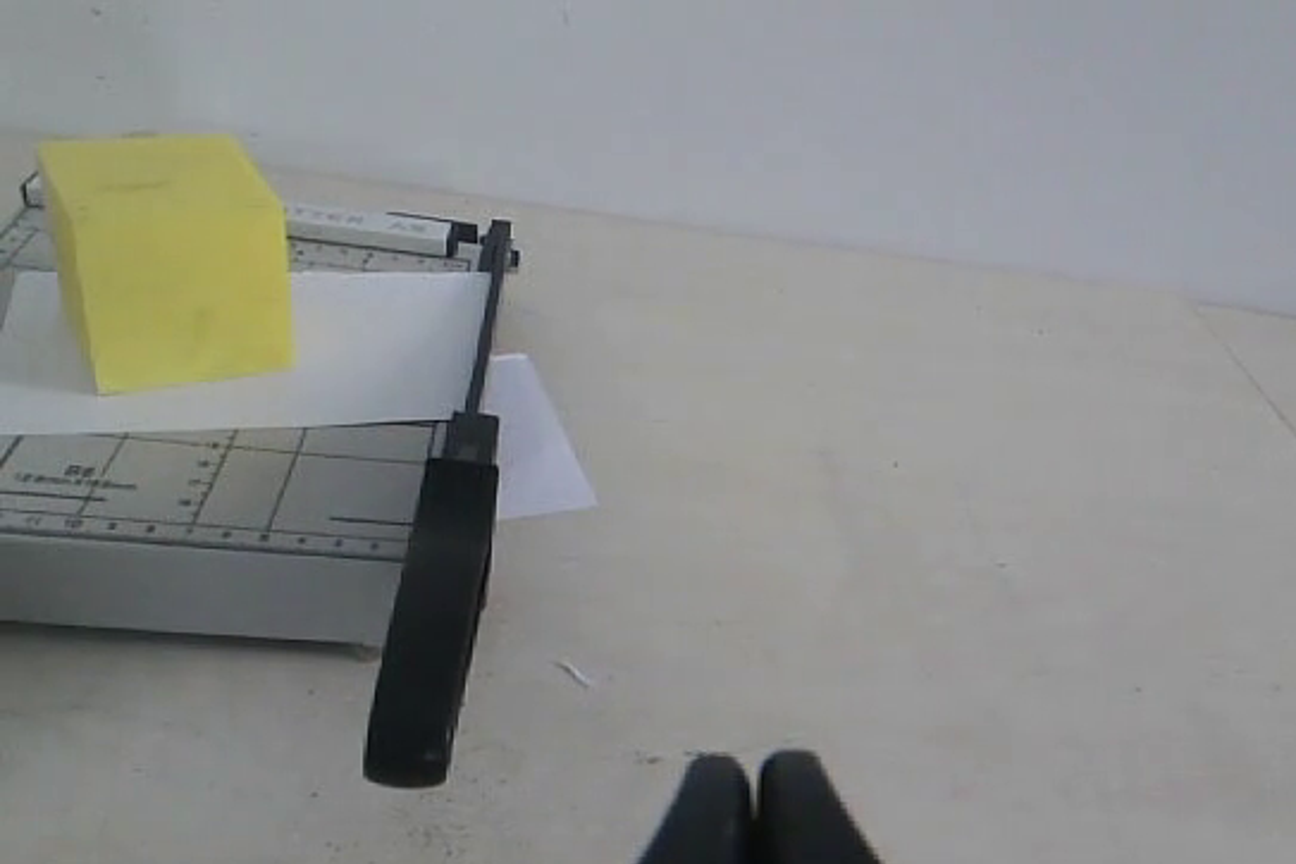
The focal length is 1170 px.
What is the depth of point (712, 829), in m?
0.10
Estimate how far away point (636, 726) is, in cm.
36.1
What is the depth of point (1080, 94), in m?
0.64
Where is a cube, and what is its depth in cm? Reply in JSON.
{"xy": [165, 261], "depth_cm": 37.2}
